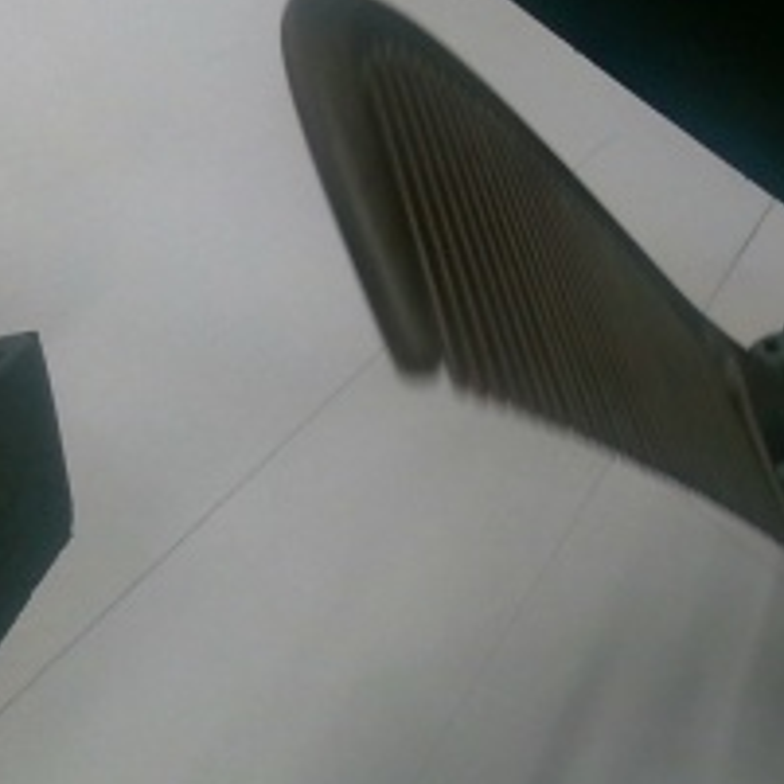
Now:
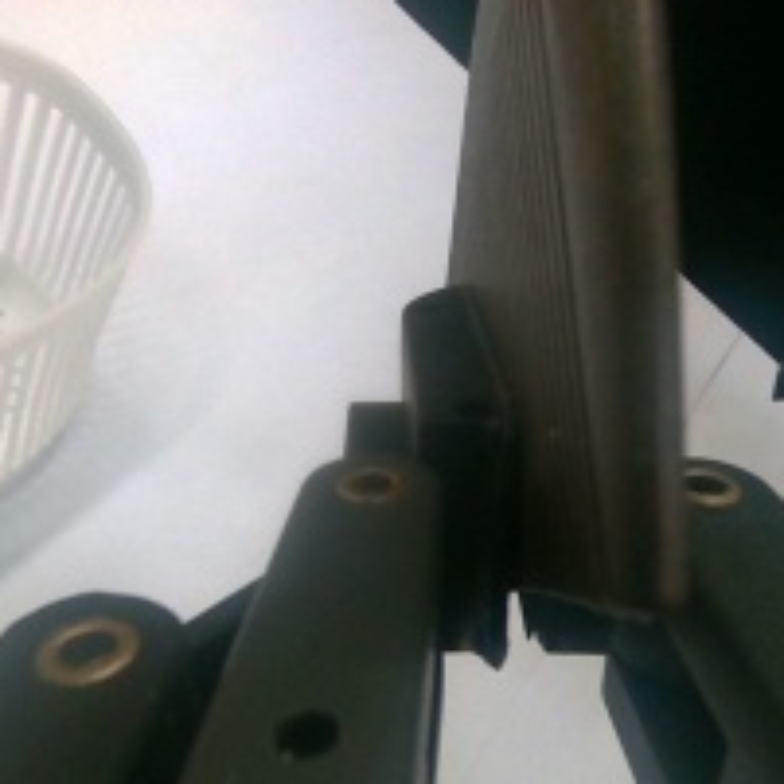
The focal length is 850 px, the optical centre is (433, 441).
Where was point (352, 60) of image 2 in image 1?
out of view
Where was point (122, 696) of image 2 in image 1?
on the gripper
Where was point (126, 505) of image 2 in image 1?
out of view
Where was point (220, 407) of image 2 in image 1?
[95, 315]
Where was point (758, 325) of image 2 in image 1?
out of view
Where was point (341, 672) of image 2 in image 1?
on the gripper
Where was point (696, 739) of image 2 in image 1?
on the gripper
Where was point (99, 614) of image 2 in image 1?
on the gripper
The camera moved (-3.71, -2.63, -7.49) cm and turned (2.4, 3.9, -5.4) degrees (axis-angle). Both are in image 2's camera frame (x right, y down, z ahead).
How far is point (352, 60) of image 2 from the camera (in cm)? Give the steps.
In image 1: out of view, so can't triangulate
Estimated depth ≈ 51.6 cm
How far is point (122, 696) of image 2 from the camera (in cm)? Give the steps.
In image 1: it moves with the camera, so can't triangulate
Estimated depth ≈ 5.9 cm
